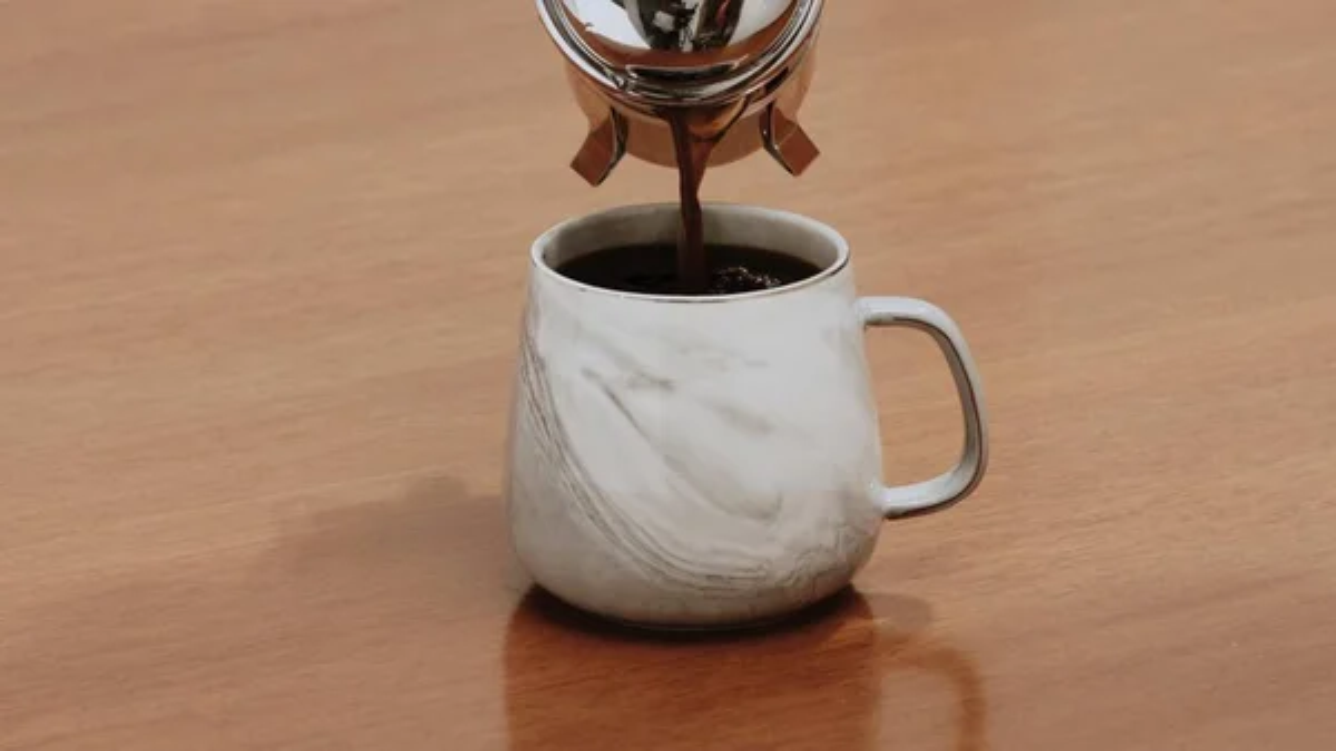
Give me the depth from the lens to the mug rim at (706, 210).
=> Estimated at 95.6 cm.
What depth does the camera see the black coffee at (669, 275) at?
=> Roughly 95.9 cm from the viewpoint.
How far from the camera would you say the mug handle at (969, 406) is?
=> It's 94.2 cm away.
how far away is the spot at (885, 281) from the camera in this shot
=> Roughly 118.5 cm.
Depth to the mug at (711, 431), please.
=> Around 89.9 cm.
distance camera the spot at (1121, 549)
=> Maybe 96.6 cm.
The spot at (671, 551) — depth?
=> About 90.3 cm.
